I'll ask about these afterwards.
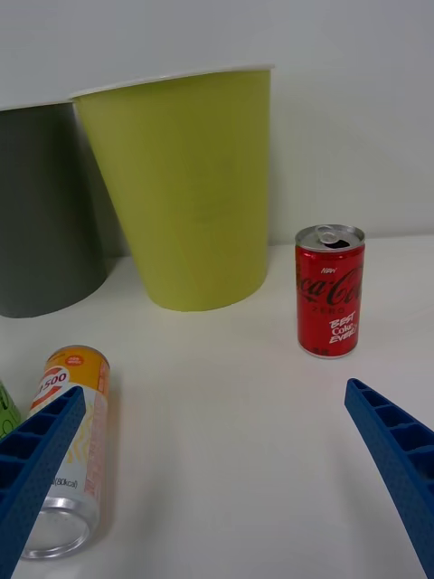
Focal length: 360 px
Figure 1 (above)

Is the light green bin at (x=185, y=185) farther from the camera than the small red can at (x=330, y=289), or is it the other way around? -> The more distant is the light green bin.
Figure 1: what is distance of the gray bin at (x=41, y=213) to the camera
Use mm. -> The gray bin at (x=41, y=213) sits about 390 millimetres away.
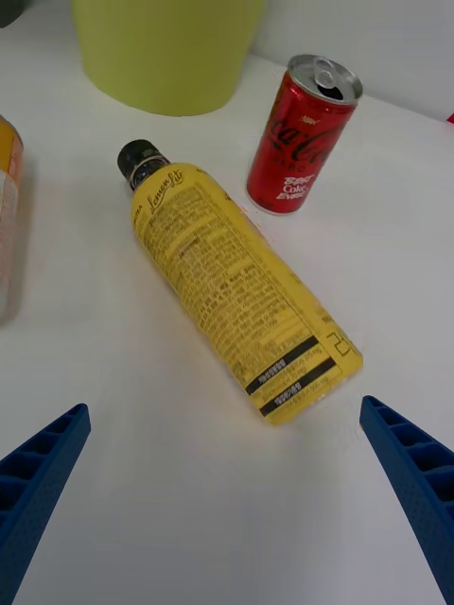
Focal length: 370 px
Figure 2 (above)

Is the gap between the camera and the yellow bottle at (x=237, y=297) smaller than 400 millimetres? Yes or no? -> Yes
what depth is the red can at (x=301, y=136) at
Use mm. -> I'd say 247 millimetres.
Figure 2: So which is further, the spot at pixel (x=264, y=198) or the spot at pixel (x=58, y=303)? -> That would be the spot at pixel (x=264, y=198).
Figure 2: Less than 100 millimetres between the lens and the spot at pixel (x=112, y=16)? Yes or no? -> No
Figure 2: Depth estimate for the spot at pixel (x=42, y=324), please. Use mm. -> Roughly 220 millimetres.
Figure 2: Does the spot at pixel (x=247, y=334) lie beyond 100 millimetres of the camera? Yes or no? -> Yes
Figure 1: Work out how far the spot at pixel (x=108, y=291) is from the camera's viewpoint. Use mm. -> It's roughly 475 millimetres from the lens.
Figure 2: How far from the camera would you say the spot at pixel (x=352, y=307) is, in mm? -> 283 millimetres or so.
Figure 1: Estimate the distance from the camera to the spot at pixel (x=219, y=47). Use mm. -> The camera is 422 millimetres from the spot at pixel (x=219, y=47).
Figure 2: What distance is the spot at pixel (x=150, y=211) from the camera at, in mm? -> That's 219 millimetres.
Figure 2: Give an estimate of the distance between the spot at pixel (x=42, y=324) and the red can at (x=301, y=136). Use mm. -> approx 204 millimetres
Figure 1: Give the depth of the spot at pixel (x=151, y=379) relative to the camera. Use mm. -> Somewhere near 315 millimetres.
